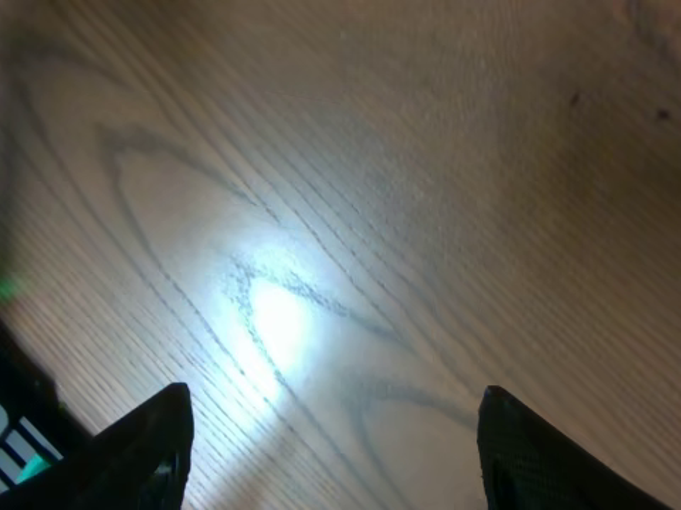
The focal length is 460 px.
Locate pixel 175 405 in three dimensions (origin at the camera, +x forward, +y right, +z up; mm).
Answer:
(84, -30, -28)

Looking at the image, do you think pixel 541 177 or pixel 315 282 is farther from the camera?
pixel 315 282

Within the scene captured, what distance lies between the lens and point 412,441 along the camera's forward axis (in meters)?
0.258

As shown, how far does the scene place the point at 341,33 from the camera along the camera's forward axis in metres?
0.233

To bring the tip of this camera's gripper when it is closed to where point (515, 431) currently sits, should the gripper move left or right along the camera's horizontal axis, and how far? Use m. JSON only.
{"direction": "right", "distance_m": 0.030}

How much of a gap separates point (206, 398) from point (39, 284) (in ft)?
0.446

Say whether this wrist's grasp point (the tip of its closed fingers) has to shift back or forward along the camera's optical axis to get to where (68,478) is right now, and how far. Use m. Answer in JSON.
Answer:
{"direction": "back", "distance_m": 0.037}

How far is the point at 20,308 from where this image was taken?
0.305 meters

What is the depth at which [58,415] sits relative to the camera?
0.311m

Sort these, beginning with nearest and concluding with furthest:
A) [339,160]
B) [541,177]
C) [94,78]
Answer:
1. [541,177]
2. [339,160]
3. [94,78]

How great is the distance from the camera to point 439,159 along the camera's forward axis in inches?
9.13

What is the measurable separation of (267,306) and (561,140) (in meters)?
0.175

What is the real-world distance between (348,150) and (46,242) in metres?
0.206

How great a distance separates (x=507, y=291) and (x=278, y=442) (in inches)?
6.31

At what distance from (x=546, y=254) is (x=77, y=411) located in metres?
0.310

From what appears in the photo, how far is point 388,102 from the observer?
23.3cm

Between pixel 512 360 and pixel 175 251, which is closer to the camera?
pixel 512 360

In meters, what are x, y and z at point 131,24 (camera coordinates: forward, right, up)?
(0.257, -0.119, 0.131)

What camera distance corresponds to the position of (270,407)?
27.5 centimetres

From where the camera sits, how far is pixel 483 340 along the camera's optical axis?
241 millimetres

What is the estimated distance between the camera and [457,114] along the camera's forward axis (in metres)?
0.227

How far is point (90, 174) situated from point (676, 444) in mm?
353

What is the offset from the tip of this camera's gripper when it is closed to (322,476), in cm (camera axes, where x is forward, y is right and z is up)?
(17.9, -0.9, -9.8)

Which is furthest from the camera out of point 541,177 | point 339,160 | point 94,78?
point 94,78

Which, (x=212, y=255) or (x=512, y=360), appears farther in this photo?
(x=212, y=255)

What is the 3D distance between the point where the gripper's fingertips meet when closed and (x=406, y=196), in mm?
161

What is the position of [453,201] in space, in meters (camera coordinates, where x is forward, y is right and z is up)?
(0.233, 0.057, 0.027)
